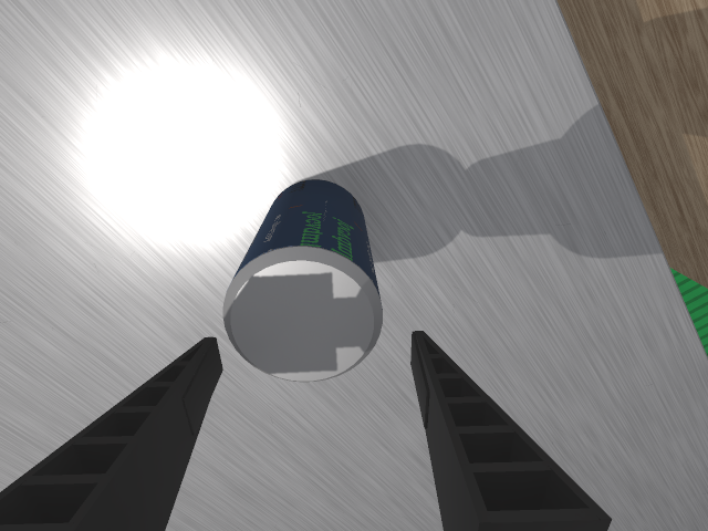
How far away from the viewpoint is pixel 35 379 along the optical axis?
317 mm

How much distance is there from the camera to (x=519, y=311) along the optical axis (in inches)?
12.08

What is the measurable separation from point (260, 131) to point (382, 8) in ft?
0.320

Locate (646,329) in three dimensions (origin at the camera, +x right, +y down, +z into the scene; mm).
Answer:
(236, 51, 319)

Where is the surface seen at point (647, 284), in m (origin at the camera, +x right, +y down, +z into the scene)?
(0.224, 0.015, 0.301)

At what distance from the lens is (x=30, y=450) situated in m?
0.349

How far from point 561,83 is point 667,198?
2.789ft

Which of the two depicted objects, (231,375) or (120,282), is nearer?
(120,282)

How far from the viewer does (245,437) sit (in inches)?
13.86

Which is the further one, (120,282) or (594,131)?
(120,282)

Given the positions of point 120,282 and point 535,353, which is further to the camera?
point 535,353

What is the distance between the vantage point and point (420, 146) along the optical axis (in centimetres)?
25.1

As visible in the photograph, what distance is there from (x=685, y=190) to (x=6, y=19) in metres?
1.038

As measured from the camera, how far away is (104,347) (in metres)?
0.306

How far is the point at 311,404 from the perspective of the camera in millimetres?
339

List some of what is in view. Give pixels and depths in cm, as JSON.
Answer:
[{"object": "can", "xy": [306, 288], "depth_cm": 15.3}]

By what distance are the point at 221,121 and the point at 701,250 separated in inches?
41.91

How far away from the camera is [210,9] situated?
216 millimetres
